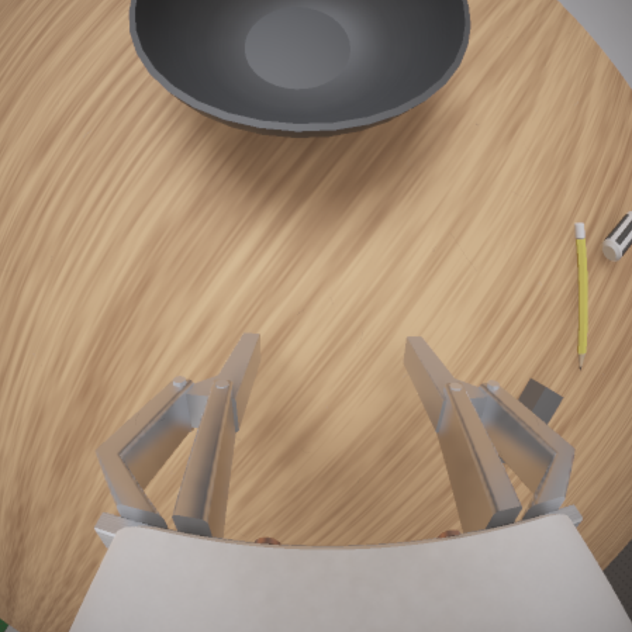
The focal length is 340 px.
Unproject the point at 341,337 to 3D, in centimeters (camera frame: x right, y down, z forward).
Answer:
(1.4, 1.2, 19.7)

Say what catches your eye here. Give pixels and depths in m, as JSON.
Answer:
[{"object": "pencil", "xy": [582, 292], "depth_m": 0.202}, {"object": "screwdriver", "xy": [624, 234], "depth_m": 0.183}, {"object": "bowl", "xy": [300, 16], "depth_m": 0.151}]

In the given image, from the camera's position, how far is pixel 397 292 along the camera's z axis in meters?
0.19

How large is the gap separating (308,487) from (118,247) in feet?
0.64

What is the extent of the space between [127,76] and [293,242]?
0.15 metres

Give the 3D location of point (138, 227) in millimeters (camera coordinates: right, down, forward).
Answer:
(-102, -49, 174)

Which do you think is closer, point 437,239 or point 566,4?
point 437,239

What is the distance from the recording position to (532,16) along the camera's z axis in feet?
0.53

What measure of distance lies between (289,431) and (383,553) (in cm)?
16.3

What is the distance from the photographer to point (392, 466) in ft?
0.72

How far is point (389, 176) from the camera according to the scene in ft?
0.59

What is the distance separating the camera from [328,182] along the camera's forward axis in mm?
179

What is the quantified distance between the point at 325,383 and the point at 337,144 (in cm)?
13.8

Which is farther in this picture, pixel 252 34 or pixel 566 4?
pixel 566 4

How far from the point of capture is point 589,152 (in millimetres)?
187

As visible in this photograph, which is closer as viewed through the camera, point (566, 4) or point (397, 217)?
point (397, 217)

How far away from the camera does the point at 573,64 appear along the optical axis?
17.1 cm

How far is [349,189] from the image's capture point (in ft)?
0.59
